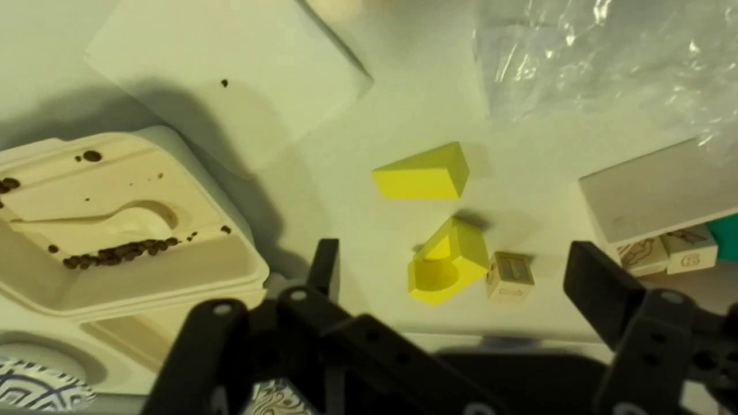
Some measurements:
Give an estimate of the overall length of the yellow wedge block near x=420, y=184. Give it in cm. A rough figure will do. around 6 centimeters
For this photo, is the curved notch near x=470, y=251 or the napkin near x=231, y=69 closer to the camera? the napkin
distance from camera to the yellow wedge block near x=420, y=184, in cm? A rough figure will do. around 29 centimeters
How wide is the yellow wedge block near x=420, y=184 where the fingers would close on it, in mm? around 33 millimeters
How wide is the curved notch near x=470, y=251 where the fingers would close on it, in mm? around 50 millimeters
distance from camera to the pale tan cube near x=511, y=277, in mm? around 345 millimeters
